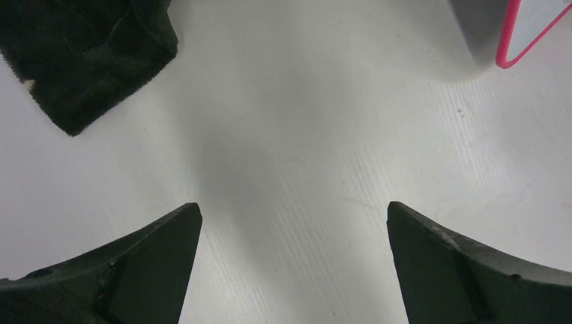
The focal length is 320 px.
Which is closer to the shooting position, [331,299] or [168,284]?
[168,284]

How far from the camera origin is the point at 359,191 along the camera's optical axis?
26.1 centimetres

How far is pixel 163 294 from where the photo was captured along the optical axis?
11.0 centimetres

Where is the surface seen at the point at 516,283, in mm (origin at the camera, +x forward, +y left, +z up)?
(59, -44, -23)

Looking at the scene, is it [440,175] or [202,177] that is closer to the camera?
[202,177]

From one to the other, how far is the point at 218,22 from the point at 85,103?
112 mm

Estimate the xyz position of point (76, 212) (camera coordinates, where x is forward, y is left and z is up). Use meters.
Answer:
(0.239, 0.153, -0.037)

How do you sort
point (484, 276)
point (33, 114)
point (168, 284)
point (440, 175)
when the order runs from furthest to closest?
point (440, 175) → point (33, 114) → point (168, 284) → point (484, 276)

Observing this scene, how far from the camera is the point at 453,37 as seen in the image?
266 millimetres

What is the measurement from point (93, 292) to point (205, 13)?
22.3 cm

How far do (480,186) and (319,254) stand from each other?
15.1 centimetres

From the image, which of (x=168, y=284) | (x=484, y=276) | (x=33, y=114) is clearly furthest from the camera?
(x=33, y=114)

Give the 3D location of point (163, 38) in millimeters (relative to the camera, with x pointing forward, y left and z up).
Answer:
(213, 79, 80)

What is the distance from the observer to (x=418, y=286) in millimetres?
109

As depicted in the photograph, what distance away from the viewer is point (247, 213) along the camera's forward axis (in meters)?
0.252

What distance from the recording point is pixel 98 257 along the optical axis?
0.291 ft

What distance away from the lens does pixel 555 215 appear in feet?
0.921

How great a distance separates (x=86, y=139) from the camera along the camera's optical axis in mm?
239

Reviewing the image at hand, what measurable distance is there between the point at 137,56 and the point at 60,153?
90mm

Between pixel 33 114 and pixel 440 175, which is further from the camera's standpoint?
pixel 440 175

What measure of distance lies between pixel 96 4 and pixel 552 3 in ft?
1.067

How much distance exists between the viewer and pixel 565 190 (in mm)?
281

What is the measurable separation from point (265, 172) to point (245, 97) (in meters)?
0.059
